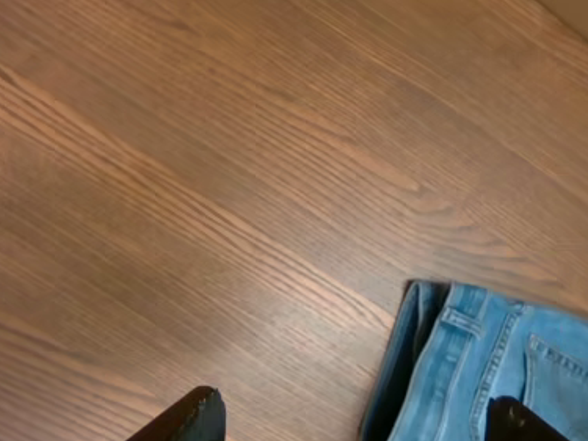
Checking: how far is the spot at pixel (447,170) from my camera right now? About 0.496 m.
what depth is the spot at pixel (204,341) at About 0.447 m.
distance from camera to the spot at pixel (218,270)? About 0.457 m.
